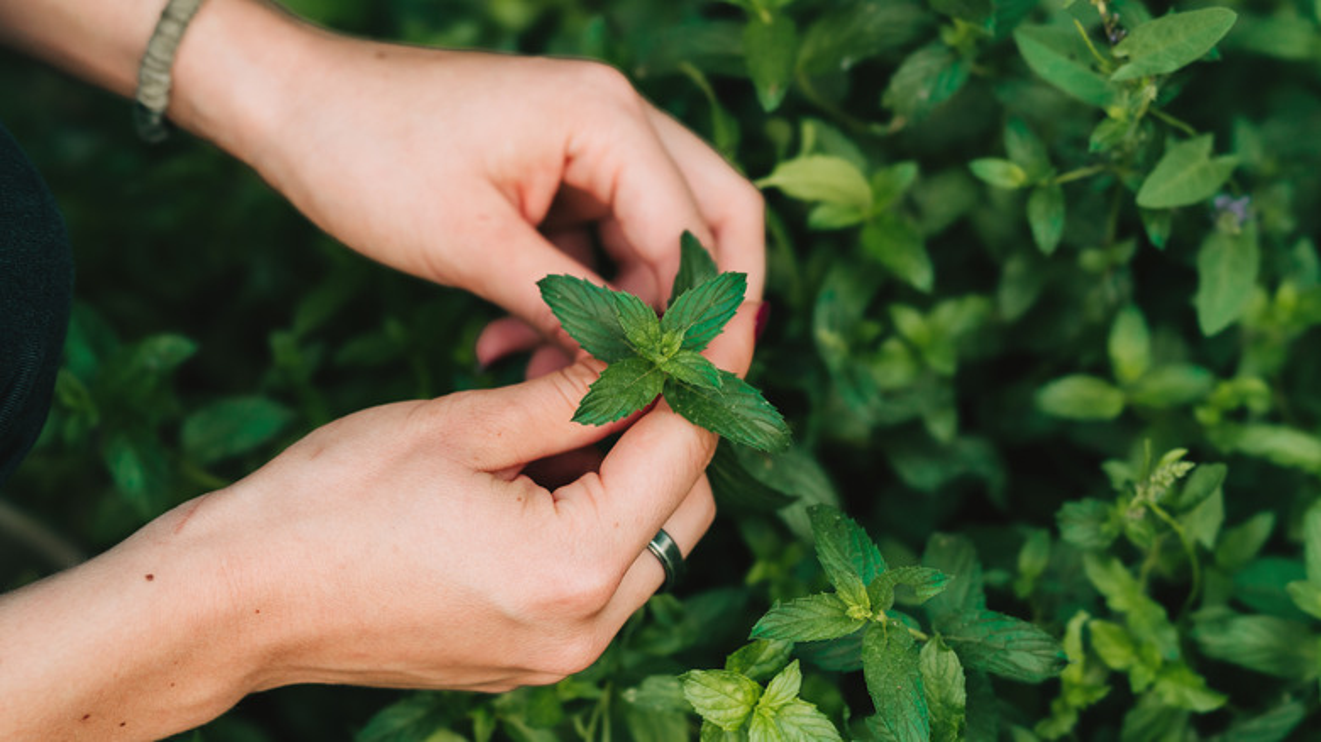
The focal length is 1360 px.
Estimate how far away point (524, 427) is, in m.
0.360
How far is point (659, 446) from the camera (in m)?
0.355
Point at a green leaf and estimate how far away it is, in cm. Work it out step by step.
Position in the image: (1003, 646)
Edges: (940, 625), (1064, 664)
Size in the image = √((1064 − 940)² + (664 − 625)²) = 130 px
Real size ≈ 3.6 cm
Depth = focal length × real size ÷ size in the image = 1360 × 3.6 ÷ 130 = 37.7 cm
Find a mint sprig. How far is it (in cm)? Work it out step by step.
Position in the image: (666, 351)
Edges: (547, 276), (788, 429)
Size in the image = √((788 − 547)² + (429 − 276)²) = 285 px
Real size ≈ 7.5 cm
Depth = focal length × real size ÷ size in the image = 1360 × 7.5 ÷ 285 = 35.8 cm
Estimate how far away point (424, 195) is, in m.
0.407
